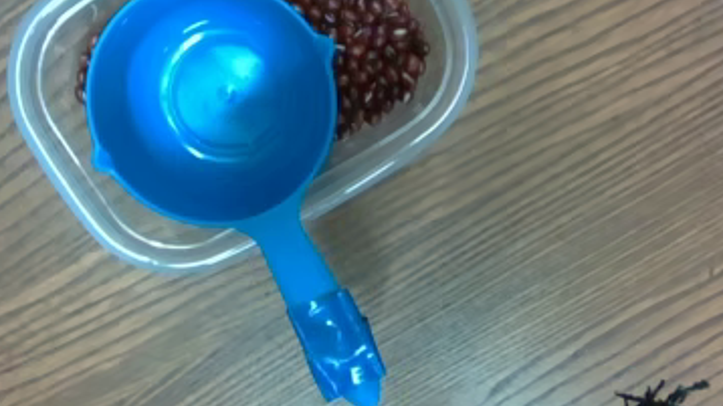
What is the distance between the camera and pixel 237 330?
0.326 m

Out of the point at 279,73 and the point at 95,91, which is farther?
the point at 279,73

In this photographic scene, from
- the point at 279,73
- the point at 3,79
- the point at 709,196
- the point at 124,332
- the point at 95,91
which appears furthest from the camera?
the point at 709,196

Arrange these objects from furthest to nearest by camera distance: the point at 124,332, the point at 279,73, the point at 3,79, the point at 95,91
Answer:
the point at 124,332 > the point at 3,79 > the point at 279,73 > the point at 95,91

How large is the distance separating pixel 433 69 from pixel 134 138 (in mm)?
116

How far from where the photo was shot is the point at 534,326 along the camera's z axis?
1.133 ft

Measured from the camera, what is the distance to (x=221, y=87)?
0.263 metres

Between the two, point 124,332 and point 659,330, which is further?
point 659,330

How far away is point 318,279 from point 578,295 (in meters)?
0.164

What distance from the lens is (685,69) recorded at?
1.064ft

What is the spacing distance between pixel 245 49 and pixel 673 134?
213 mm

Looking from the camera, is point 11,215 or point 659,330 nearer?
point 11,215

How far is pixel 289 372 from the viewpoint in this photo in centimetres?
33.4

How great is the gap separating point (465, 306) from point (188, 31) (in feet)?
0.623

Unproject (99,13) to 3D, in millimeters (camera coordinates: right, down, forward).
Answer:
(-91, -66, 220)

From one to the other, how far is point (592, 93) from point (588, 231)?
0.068 m

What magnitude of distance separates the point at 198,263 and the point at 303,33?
3.64 inches

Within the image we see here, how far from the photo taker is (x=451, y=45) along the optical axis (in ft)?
0.775

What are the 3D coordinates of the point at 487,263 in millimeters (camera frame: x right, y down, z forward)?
(62, 30, 334)

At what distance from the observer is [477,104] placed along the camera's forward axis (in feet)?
1.035

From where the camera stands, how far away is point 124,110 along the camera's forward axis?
242 mm

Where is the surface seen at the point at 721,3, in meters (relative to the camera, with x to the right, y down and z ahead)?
(0.169, -0.094, 0.319)

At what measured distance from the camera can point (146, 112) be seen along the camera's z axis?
25.5 centimetres
